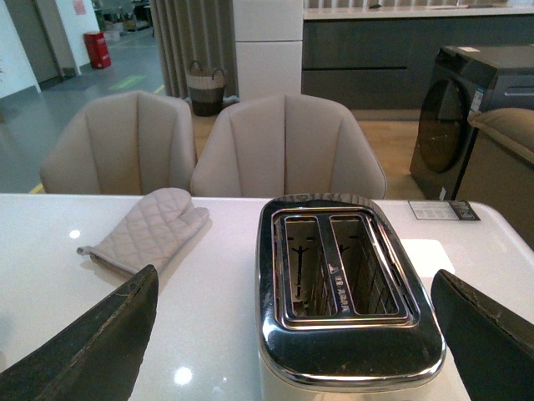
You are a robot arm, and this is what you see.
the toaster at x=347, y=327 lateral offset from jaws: right 0.056 m
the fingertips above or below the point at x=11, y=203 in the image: below
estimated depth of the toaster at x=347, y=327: 0.265 m
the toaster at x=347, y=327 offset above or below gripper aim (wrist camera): down 0.149 m
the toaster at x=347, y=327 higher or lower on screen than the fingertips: lower
